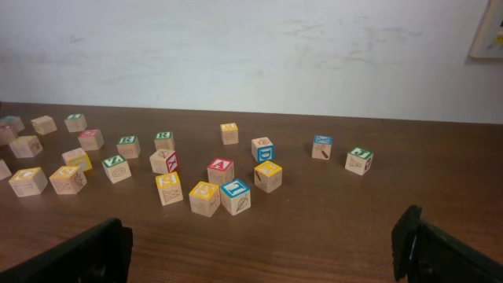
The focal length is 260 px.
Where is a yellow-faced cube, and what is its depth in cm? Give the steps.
Location: (28, 180)
Endpoints: (26, 169), (30, 195)
Size in pixels = √((30 − 26)² + (195 − 169)²) = 26 px
Real size ≈ 3.9 cm
Distance from the camera = focal length × real size / size in pixels = 260 × 3.9 / 26 = 39.0 cm
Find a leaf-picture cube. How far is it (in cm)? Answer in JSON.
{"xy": [68, 181], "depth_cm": 37.2}
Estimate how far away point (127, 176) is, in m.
0.419
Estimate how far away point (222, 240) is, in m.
0.303
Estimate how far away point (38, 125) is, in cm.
55.2
